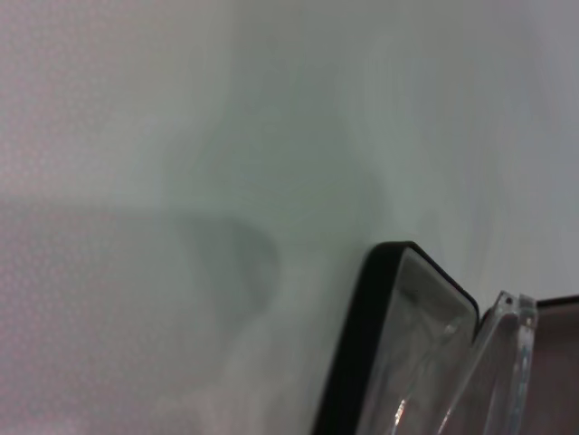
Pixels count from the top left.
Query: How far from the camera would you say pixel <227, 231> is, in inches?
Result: 5.8
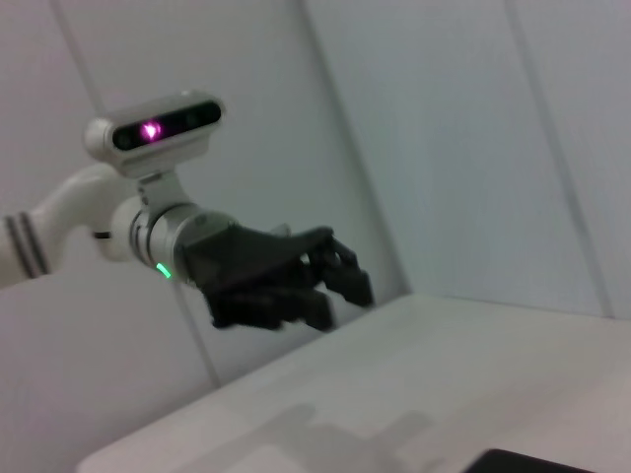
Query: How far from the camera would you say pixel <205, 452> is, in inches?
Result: 24.9
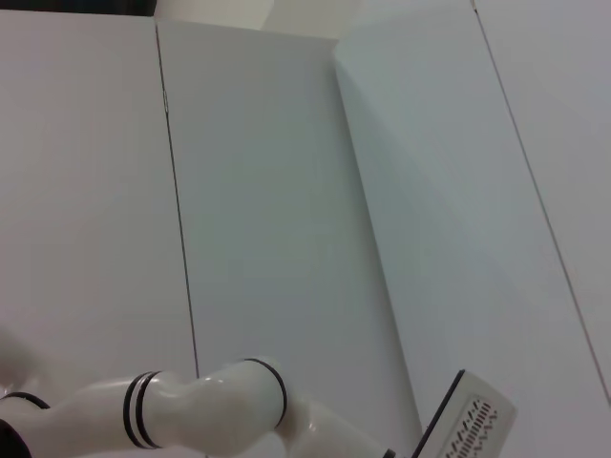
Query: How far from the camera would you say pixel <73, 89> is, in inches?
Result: 41.1
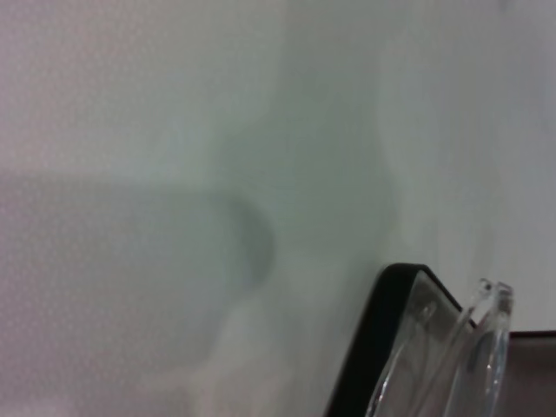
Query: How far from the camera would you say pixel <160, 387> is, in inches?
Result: 5.0
